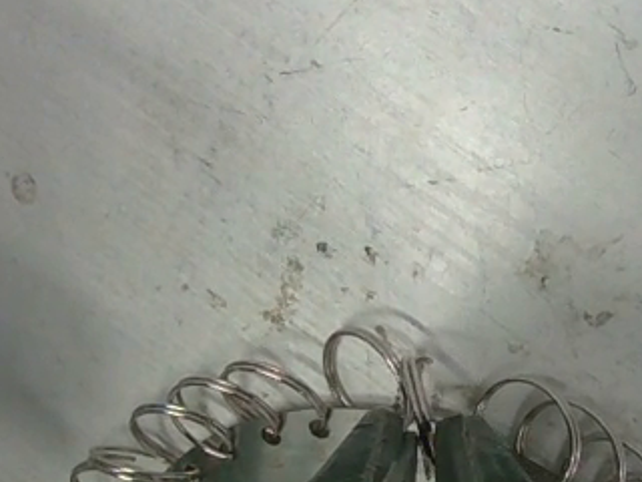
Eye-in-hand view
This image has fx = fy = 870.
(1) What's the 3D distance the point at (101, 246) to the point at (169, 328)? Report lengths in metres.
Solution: approx 0.022 metres
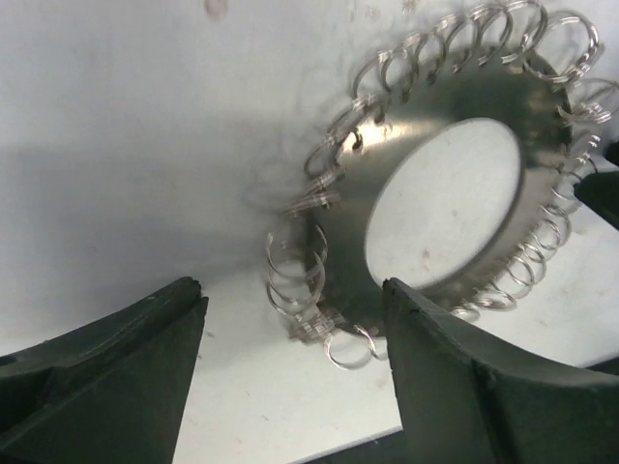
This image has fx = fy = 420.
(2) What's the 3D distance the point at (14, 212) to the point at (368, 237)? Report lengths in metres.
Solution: approx 0.125 metres
